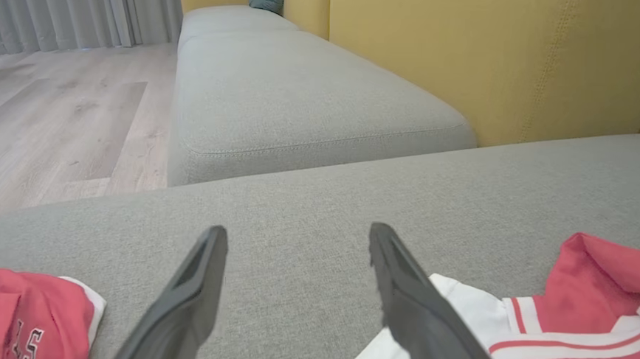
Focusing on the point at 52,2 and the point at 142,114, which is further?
the point at 52,2

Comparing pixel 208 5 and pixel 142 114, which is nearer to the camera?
pixel 142 114

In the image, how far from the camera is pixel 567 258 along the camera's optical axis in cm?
27.1

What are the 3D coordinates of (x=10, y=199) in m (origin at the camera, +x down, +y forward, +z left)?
(0.058, 1.013, 0.939)

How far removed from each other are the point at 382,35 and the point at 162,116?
1.068 metres

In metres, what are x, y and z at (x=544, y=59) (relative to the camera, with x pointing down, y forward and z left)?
(-0.196, 0.616, -0.365)

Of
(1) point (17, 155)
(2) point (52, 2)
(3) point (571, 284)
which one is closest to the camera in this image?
(3) point (571, 284)

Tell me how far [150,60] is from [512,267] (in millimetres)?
3007

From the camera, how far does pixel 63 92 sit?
1.983m

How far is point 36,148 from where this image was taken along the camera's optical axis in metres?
1.329

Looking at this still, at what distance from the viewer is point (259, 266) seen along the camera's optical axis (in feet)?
0.887

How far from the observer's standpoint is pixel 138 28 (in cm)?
324.3

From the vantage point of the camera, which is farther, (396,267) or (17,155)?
(17,155)

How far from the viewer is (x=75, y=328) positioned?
201 millimetres

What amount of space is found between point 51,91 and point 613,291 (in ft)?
8.402

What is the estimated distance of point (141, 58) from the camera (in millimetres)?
2769

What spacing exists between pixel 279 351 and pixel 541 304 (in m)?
0.166

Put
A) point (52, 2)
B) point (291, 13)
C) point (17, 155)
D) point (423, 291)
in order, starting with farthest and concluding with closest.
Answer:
point (52, 2)
point (291, 13)
point (17, 155)
point (423, 291)

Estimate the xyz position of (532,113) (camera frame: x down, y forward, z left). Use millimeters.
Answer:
(-115, 656, -370)

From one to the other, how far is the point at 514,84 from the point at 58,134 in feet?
5.396

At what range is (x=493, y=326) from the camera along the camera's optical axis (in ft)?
0.721

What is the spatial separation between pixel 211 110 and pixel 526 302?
0.579 m

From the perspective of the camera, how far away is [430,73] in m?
0.881
